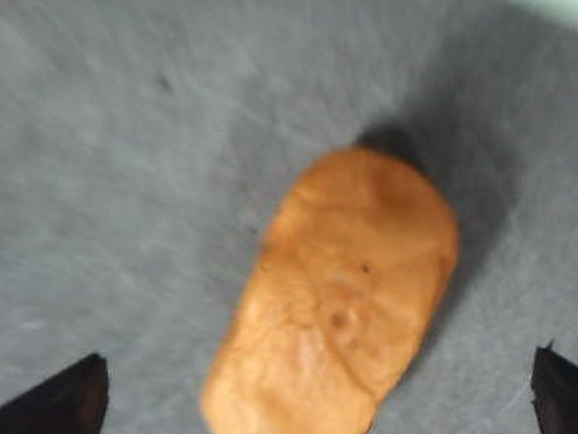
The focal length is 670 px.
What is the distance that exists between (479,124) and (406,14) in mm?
40

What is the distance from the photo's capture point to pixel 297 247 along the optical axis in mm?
170

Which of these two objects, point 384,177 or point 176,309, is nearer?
point 384,177

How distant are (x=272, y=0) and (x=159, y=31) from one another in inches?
1.56

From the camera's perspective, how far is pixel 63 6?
9.08 inches

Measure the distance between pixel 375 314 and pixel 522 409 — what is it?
73mm

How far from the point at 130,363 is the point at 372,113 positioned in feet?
0.40

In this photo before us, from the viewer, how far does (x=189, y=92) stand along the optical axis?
0.22 metres

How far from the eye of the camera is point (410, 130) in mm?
203

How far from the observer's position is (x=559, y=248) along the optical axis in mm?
195

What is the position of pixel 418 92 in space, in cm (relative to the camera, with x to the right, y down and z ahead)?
(3.9, -3.8, 20.1)

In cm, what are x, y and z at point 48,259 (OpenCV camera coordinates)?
(-8.6, 1.5, 24.4)

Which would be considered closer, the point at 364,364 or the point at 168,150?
the point at 364,364

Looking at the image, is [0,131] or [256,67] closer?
[256,67]

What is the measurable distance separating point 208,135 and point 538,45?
10.6cm

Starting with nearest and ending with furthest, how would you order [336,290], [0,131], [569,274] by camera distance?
[336,290] < [569,274] < [0,131]

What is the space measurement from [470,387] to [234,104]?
117 mm

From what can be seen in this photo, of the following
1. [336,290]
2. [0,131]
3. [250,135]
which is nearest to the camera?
[336,290]

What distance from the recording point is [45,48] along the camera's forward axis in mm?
234

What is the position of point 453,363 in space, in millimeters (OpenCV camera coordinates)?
(52, 46, 208)

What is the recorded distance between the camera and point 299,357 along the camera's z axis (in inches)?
6.66

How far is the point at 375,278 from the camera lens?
6.45 inches

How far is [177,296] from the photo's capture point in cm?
23.2
